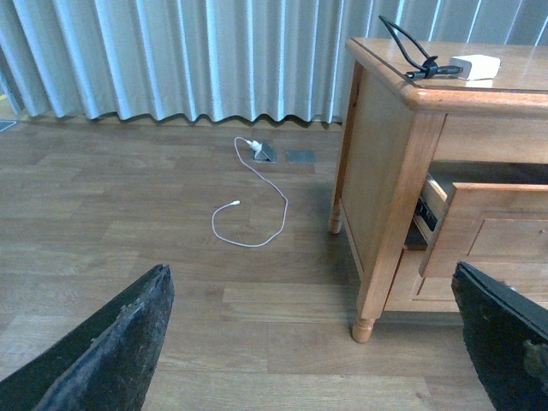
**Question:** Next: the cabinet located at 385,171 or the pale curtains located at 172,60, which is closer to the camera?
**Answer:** cabinet

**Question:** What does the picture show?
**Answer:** A room with a wood-look floor, pale curtains, a white cable plugged in at the floor, and a wooden cabinet with an open drawer, seen between two dark gripper fingers.

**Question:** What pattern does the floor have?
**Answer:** The floor has a wood-grain plank pattern.

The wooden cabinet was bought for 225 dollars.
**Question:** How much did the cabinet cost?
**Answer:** 225 dollars

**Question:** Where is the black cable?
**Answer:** The black cable is on top of the wooden cabinet, next to a white block.

